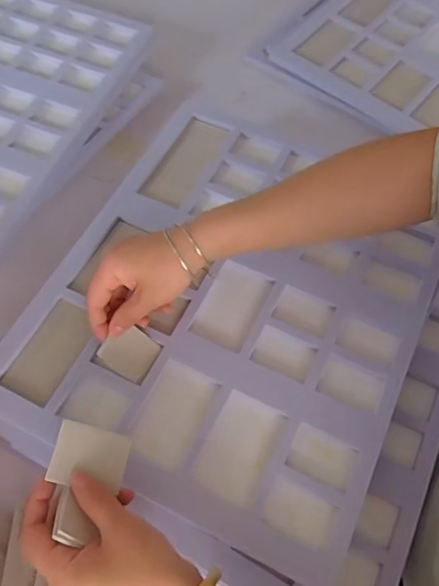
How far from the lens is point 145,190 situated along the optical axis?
55.4 cm

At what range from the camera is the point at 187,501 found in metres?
0.390

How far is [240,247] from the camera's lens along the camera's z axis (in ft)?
1.381

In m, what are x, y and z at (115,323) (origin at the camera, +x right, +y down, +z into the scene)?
(-0.093, 0.028, 0.432)

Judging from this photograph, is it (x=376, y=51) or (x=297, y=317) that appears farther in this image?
(x=376, y=51)

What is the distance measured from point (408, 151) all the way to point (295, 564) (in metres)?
0.330

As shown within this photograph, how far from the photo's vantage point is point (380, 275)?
504mm

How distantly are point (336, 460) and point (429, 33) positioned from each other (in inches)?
25.65

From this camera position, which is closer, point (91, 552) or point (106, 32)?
point (91, 552)

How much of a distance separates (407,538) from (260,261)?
0.282 metres

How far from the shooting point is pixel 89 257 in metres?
0.508

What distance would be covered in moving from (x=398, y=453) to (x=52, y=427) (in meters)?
0.314

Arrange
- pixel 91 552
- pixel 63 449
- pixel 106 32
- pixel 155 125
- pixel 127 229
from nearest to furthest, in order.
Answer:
pixel 91 552, pixel 63 449, pixel 127 229, pixel 155 125, pixel 106 32

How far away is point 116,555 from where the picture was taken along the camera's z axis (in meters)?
0.299

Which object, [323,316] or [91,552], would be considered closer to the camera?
[91,552]

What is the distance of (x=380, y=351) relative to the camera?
0.461 metres

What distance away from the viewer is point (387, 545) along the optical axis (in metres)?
0.410

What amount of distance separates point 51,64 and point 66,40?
4.9cm

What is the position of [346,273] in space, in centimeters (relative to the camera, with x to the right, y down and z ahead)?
(12.9, -1.8, 50.6)

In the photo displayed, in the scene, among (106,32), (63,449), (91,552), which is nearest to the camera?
(91,552)

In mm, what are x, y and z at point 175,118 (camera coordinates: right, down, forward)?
(-54, -211, 608)

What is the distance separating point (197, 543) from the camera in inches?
14.96

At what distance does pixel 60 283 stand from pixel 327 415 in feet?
0.941
